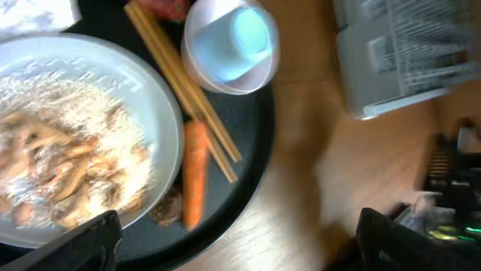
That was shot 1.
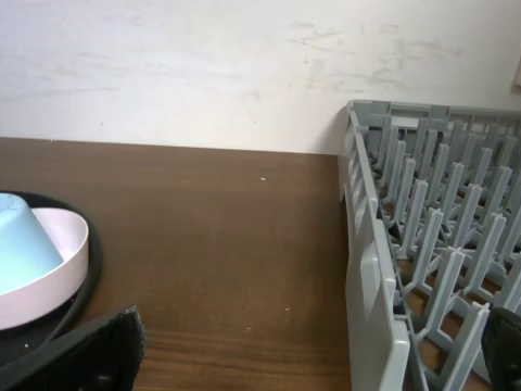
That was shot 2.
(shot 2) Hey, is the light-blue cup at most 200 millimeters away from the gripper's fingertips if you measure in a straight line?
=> no
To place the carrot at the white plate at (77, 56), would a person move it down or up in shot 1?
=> up
